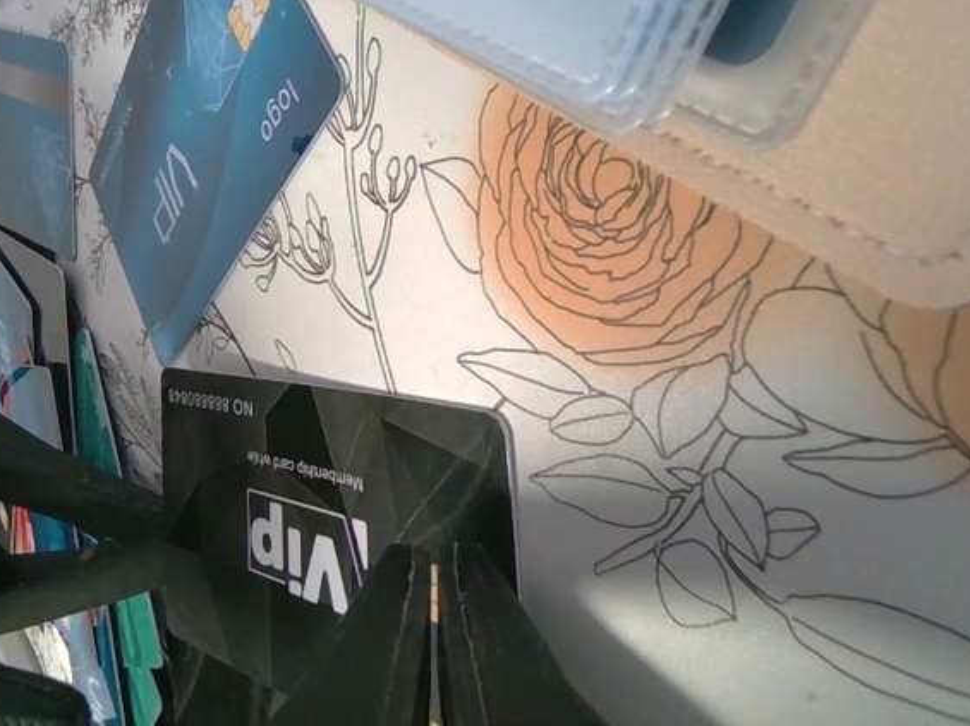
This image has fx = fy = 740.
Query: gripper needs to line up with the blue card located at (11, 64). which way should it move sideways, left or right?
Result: left
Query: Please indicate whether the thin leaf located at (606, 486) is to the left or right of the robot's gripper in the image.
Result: right
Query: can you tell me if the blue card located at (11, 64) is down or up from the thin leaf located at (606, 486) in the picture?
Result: up
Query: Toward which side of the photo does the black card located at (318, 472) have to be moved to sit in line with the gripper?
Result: right
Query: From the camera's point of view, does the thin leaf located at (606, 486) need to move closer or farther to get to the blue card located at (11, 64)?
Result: farther
